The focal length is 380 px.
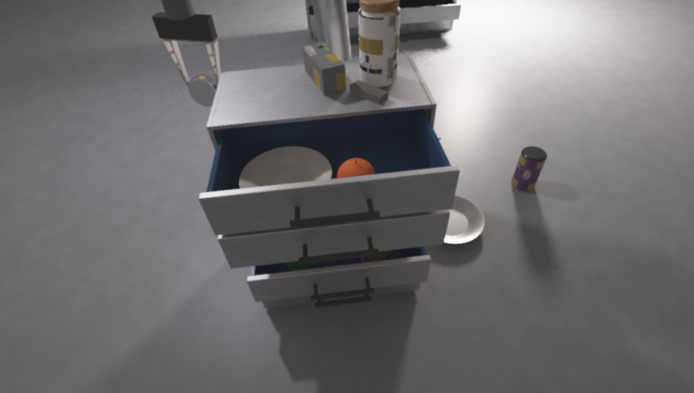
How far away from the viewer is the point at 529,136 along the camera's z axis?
1.31 meters

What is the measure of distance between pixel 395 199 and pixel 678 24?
226.1cm

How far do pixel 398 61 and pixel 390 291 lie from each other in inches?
19.98

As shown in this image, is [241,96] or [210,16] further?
[210,16]

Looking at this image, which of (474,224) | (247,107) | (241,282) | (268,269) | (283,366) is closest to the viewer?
(247,107)

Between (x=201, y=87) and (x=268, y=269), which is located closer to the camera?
(x=268, y=269)

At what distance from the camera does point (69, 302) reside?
92.7 centimetres

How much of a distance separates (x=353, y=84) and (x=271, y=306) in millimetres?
532

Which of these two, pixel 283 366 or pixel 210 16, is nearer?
pixel 283 366

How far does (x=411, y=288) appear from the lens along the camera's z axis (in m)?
0.89

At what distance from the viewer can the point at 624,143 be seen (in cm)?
126.0

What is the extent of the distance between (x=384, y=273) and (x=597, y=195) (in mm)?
745

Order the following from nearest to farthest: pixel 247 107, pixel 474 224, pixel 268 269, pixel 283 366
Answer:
1. pixel 247 107
2. pixel 283 366
3. pixel 268 269
4. pixel 474 224

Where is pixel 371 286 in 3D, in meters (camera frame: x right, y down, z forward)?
(0.053, 0.191, 0.801)

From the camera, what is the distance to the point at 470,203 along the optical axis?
107.3 centimetres

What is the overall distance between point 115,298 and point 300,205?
672 millimetres

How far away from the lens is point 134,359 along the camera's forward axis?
2.687 feet

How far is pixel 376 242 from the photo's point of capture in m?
0.63

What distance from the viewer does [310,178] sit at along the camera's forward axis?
64.8cm

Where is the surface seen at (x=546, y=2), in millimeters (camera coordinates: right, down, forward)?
(1161, -1132, 2208)

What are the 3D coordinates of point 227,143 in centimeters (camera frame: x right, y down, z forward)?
(-21.0, -9.3, 67.0)

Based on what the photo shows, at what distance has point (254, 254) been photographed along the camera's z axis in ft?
2.03

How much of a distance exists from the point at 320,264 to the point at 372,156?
0.30m
